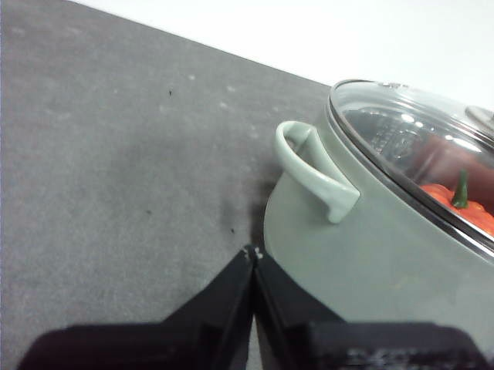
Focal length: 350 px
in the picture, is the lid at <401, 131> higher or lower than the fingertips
Higher
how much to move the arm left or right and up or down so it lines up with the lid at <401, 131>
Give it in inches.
5.4in to the right; 0.2in up
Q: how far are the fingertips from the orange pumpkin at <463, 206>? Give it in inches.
About 8.0in
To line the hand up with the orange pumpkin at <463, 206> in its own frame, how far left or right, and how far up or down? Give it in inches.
6.2in to the right; 1.4in down
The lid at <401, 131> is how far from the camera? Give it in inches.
About 12.8in
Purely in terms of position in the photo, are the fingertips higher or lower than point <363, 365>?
Higher
